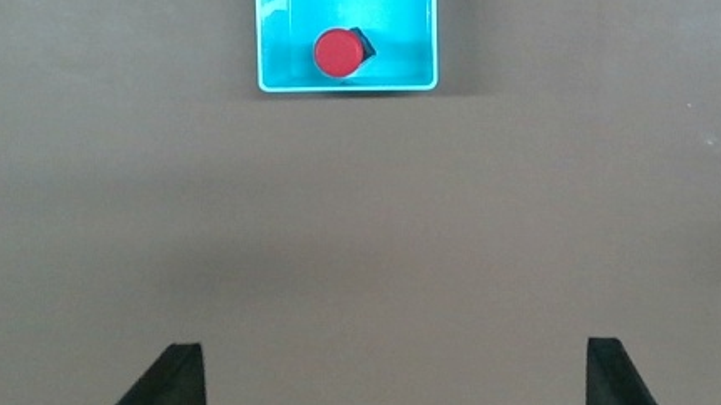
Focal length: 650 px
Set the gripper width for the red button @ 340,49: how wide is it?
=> It measures about 3.8 cm.
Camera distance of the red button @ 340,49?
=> 50.8 cm from the camera.
